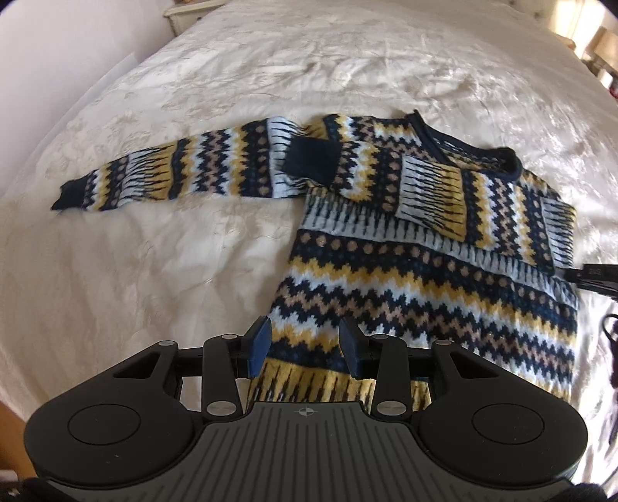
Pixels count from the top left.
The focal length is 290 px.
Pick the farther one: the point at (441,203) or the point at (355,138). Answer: the point at (355,138)
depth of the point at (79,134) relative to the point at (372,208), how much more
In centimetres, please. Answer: 6.2 cm
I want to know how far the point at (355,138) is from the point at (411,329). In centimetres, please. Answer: 26.0 cm
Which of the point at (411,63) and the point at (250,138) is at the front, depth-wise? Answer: the point at (250,138)
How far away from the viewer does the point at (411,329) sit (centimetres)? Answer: 25.8 cm
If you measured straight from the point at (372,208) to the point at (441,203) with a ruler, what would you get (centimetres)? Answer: 8.8 cm
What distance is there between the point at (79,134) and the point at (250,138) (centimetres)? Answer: 36.4 cm
